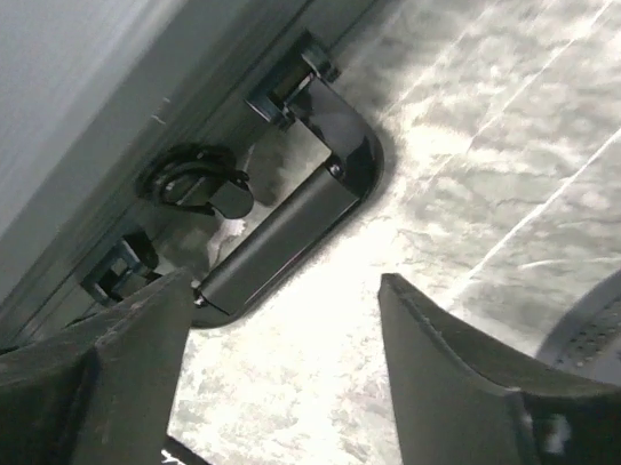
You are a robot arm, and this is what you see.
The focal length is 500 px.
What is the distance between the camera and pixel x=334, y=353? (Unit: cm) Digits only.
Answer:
24.5
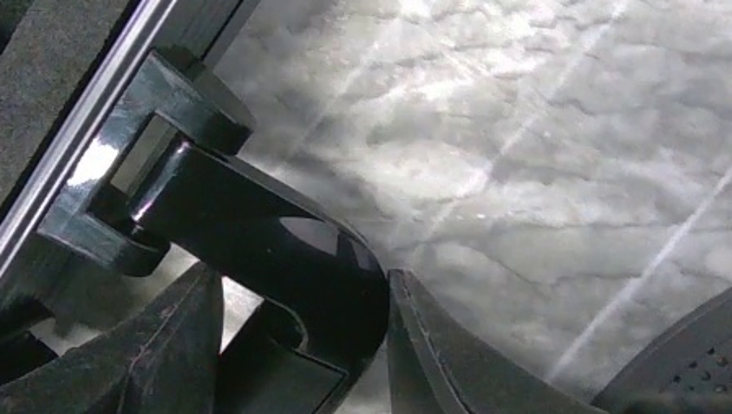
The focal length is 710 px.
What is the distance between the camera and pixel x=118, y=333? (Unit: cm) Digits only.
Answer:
10.2
